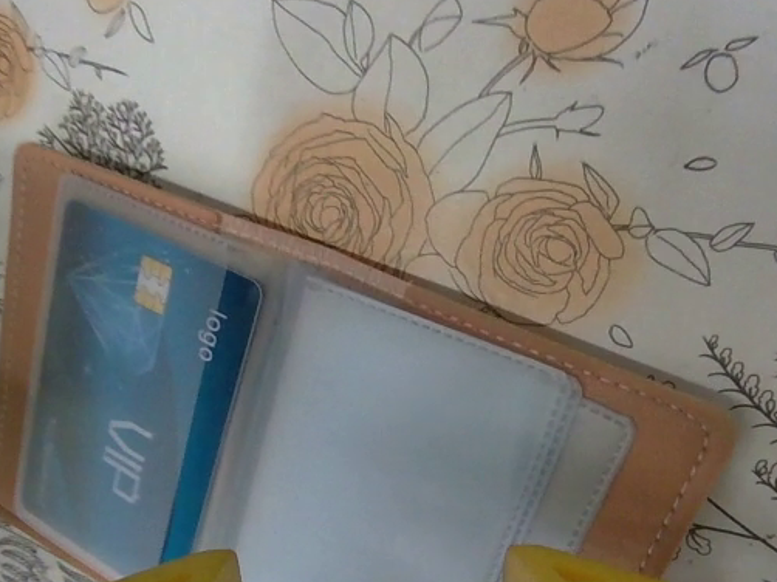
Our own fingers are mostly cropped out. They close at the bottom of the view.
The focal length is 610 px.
left or right from the fingertips to the blue credit card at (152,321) = Left.
sideways and up-down fingertip shift to the card holder at (414,434) = Right 9 millimetres, up 4 millimetres.
tool tip to the card holder at (414,434) along axis = 34 millimetres.
the blue credit card ahead of fingertips along the tool axis = 56 millimetres.
